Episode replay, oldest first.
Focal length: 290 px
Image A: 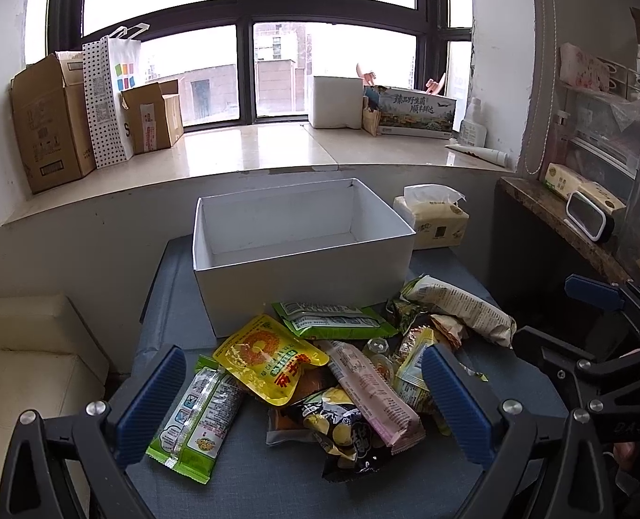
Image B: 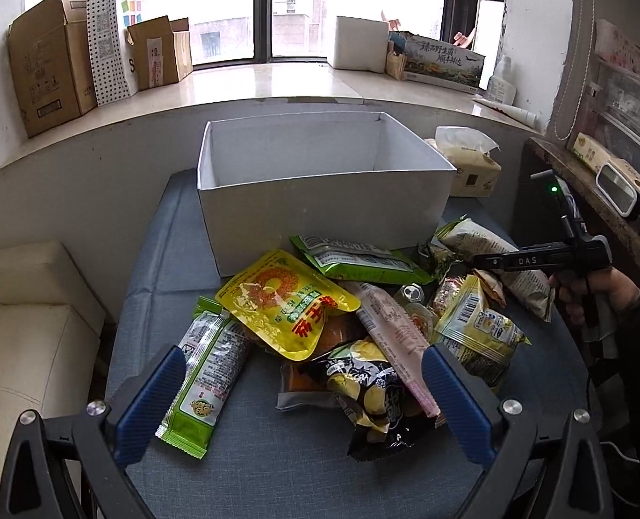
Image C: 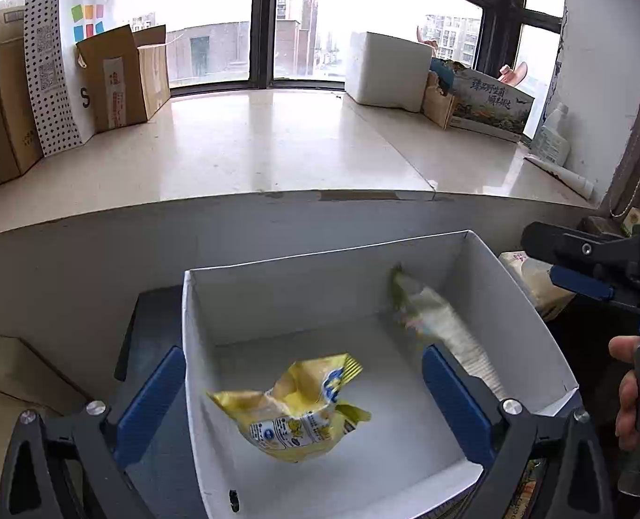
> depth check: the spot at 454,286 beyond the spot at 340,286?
Yes
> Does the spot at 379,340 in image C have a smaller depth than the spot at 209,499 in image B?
No
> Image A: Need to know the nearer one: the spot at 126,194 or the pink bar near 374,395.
pink bar near 374,395
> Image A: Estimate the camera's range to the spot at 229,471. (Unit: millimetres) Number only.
224
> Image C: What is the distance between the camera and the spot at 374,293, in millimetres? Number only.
290
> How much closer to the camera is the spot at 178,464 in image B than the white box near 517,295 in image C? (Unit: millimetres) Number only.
55
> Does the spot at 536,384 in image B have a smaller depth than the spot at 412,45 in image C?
Yes
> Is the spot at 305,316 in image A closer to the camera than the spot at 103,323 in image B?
Yes
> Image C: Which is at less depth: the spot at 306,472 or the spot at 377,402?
spot at 306,472
